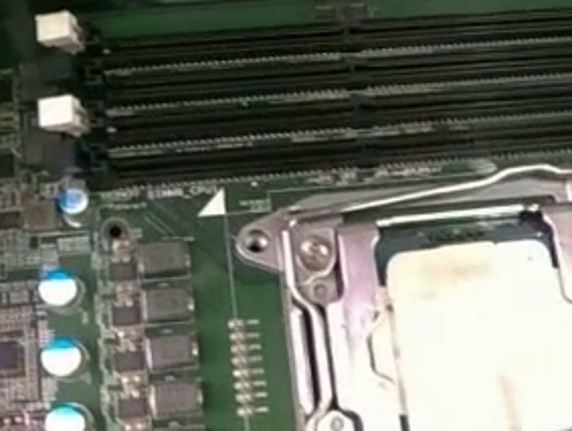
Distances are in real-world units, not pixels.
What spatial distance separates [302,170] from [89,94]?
53 mm

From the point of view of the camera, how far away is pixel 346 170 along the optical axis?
194 millimetres

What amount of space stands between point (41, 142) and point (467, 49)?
107 mm

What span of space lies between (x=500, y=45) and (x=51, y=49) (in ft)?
0.364

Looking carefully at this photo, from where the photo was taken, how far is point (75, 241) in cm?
18.4

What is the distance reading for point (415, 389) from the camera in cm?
17.7

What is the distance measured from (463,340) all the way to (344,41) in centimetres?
7.8

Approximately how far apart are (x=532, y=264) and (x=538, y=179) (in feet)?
0.075

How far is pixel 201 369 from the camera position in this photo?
180mm

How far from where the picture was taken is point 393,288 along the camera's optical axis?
18.2 centimetres

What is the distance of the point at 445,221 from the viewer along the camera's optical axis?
0.190 metres

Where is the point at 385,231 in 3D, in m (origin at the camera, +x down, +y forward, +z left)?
(0.004, 0.189, -0.023)

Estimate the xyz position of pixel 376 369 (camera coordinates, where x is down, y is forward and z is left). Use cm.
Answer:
(3.4, 17.8, -2.0)

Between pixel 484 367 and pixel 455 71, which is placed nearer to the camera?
pixel 484 367

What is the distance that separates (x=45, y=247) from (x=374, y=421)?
0.084m

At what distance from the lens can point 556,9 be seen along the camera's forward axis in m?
0.208

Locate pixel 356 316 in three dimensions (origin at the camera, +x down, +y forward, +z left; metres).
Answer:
(0.023, 0.181, -0.016)

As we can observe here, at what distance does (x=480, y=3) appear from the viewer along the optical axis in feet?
0.685

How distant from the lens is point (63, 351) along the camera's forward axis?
16.9 cm

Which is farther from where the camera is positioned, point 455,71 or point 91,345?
point 455,71
